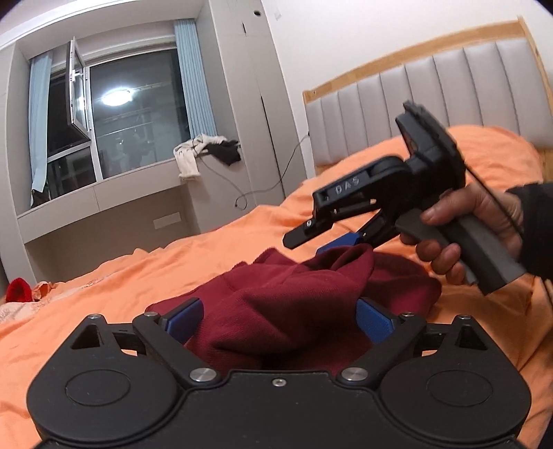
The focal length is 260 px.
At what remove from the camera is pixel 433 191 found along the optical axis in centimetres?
19.9

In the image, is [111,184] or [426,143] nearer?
[426,143]

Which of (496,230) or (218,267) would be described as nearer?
(496,230)

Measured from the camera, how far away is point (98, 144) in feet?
6.341

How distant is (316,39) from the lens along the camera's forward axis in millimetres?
1502

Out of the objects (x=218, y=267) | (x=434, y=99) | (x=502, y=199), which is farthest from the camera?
(x=434, y=99)

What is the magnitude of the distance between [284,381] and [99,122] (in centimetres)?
285.3

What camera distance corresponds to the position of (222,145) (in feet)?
5.887

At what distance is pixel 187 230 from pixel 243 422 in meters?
2.355

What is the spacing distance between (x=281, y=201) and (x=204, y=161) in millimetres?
696

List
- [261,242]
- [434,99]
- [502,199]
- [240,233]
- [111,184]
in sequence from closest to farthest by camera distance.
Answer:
[502,199] < [261,242] < [240,233] < [434,99] < [111,184]

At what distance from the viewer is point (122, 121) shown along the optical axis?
2.047 m

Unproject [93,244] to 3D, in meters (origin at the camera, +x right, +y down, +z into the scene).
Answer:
(-1.654, 0.040, 1.820)

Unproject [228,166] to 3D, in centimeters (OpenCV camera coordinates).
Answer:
(-40.3, -53.0, 182.7)

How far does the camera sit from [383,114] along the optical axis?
1110mm

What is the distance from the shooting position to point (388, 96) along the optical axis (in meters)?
1.044

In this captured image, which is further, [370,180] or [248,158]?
[248,158]

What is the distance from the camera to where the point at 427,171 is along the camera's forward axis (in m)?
0.184

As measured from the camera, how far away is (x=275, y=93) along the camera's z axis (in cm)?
195.6

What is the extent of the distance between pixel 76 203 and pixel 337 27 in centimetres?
213.5

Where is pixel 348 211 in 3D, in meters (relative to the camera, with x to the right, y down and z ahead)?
(0.057, -0.025, 0.223)

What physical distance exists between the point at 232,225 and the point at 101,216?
1.803 meters

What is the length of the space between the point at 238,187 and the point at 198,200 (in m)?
0.312
